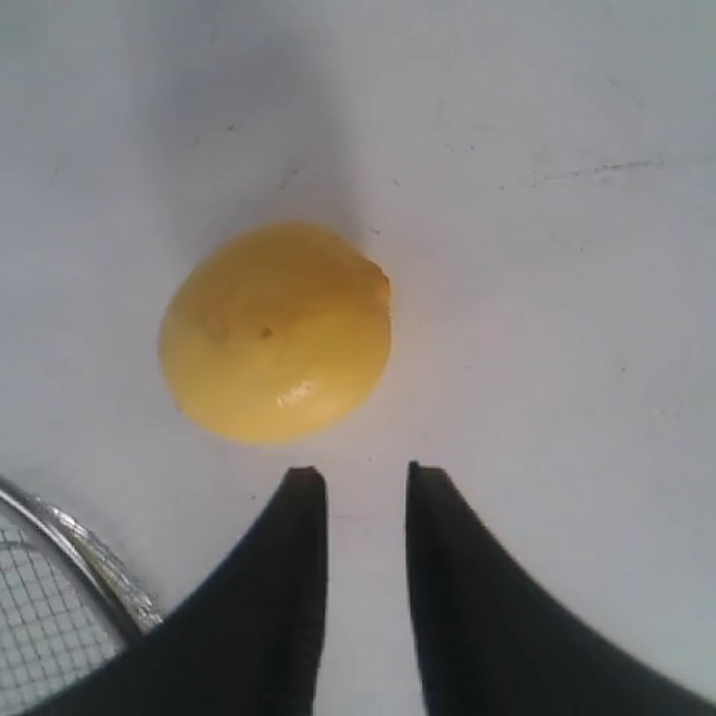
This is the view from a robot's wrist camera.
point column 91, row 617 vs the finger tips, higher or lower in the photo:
lower
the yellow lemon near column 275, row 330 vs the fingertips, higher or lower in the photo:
higher
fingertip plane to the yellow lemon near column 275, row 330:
0.053 meters
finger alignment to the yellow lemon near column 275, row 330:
0.020 meters to the left; 0.013 meters up
